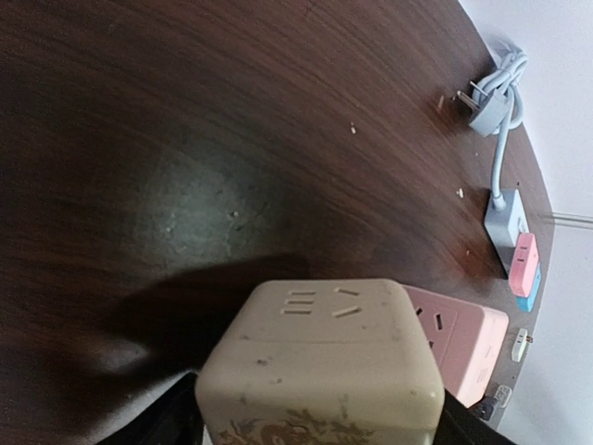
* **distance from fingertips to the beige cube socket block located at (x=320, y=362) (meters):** 0.037
